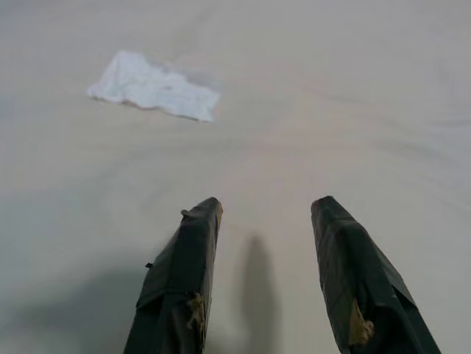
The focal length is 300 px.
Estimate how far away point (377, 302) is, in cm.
6.2
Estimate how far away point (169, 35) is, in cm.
28.0
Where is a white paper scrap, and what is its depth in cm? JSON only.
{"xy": [150, 87], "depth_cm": 22.9}
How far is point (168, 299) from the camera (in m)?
0.063
